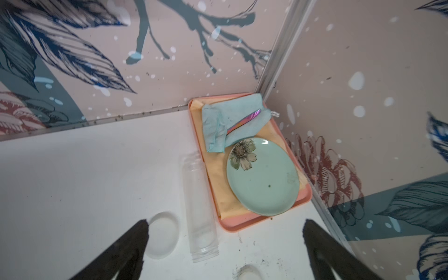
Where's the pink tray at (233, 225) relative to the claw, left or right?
right
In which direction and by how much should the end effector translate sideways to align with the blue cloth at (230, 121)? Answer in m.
0.015 m right
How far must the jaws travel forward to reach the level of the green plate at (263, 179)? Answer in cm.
26.4 cm
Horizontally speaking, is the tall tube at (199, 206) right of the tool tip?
no
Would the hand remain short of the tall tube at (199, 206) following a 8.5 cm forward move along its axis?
yes
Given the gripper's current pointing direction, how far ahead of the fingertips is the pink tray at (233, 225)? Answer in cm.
17.2 cm
